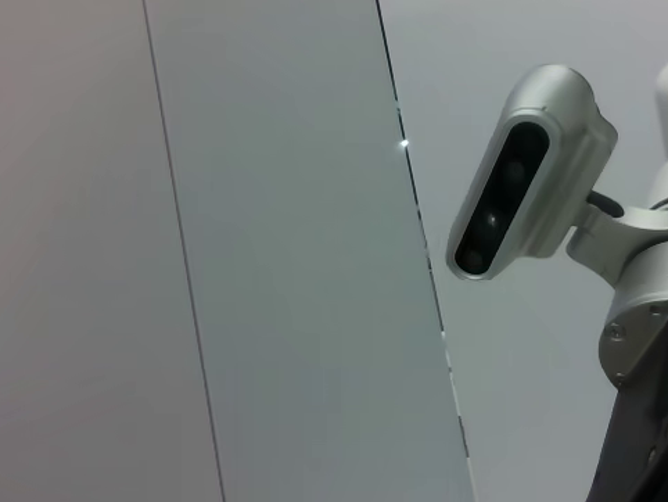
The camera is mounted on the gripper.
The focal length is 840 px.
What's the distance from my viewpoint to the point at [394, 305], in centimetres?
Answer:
About 85.6 cm
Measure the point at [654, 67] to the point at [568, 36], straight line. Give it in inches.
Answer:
About 3.6 in
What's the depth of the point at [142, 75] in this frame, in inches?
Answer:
About 23.8 in
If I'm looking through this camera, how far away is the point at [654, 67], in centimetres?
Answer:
About 84.7 cm
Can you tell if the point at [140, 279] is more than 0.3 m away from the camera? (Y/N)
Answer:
Y
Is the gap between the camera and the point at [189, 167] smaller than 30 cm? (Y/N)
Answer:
N
